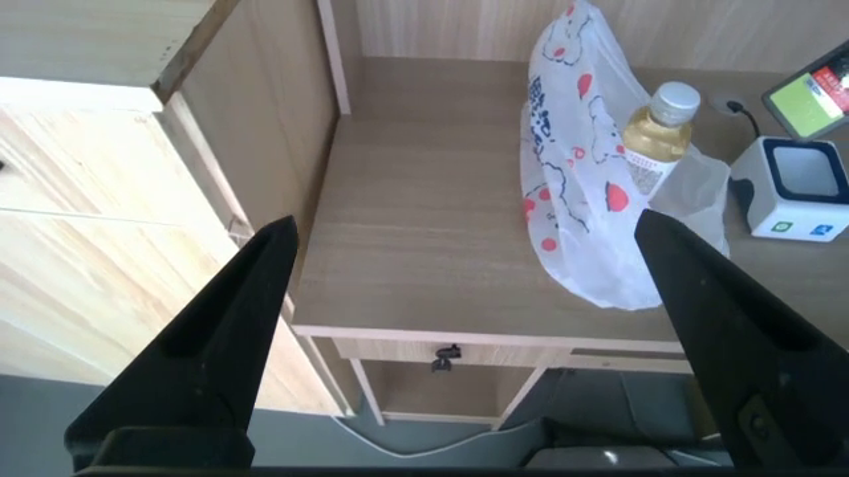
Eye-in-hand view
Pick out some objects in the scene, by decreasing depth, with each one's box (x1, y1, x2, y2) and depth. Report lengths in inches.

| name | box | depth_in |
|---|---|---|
| wooden cabinet | [293, 0, 849, 427] | 19.9 |
| white plastic bag | [520, 0, 730, 310] | 18.1 |
| yellow liquid bottle | [622, 82, 700, 199] | 16.8 |
| wooden cabinet | [0, 0, 359, 415] | 12.5 |

